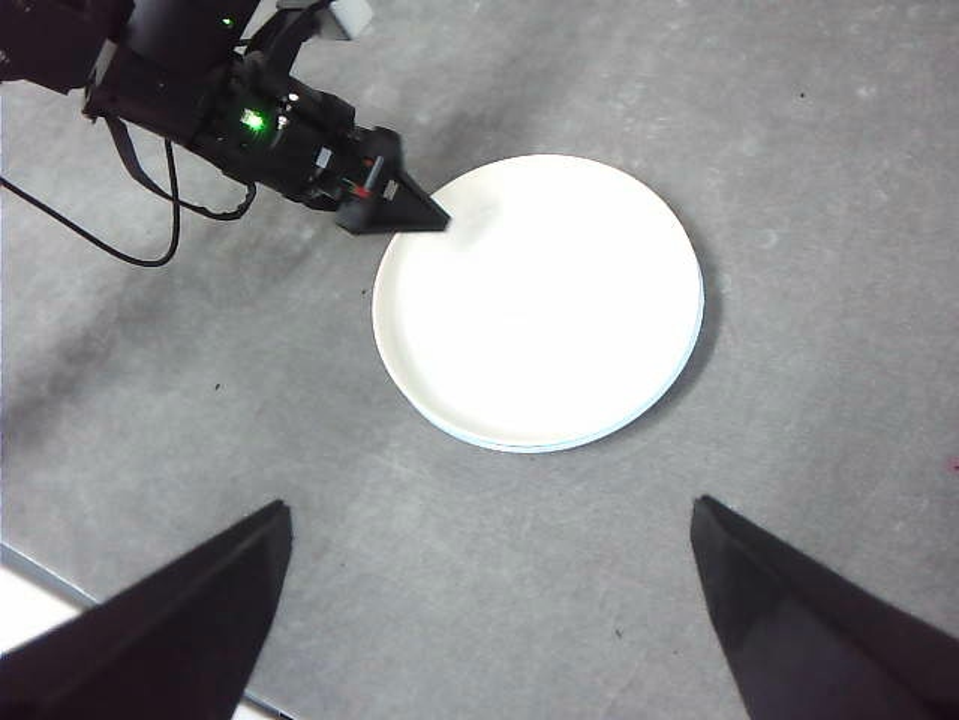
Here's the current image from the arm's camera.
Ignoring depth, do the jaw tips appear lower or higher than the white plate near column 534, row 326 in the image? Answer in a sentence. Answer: The jaw tips are lower in the image.
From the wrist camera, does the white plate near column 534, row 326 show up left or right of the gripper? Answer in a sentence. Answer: To grasp the white plate, the jaws have to slide right.
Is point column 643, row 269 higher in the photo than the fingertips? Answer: Yes.
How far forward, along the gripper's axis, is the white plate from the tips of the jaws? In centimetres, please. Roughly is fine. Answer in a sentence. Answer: The approach depth from the fingertips to the white plate is about 31 cm.
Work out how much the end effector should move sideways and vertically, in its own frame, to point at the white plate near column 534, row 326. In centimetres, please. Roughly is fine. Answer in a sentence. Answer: Aligning the claw with the white plate near column 534, row 326 in gripper coordinates takes 3 cm to the right and 7 cm down.
